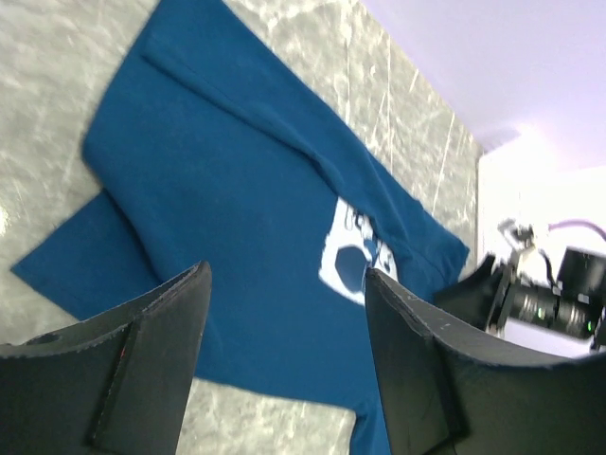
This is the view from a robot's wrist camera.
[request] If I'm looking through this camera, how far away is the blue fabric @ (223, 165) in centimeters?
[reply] 34.1
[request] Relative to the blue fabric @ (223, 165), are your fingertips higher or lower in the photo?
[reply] lower
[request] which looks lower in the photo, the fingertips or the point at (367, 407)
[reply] the point at (367, 407)
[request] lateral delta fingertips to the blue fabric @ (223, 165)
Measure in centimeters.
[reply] left by 6.8
